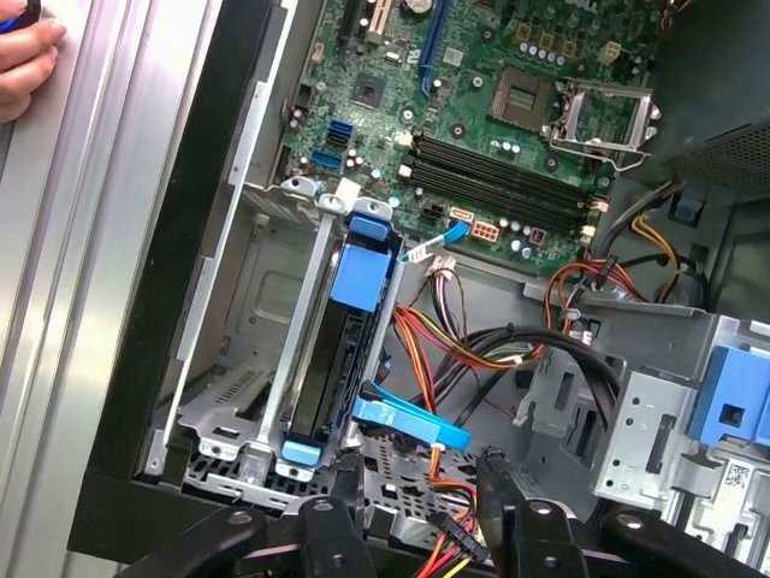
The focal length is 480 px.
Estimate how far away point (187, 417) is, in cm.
22.3
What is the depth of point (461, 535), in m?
0.197
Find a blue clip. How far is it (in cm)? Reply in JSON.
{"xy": [391, 412], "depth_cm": 19.5}
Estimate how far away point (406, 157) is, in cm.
33.7
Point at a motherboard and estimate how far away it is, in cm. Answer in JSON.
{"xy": [434, 102], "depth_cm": 35.6}
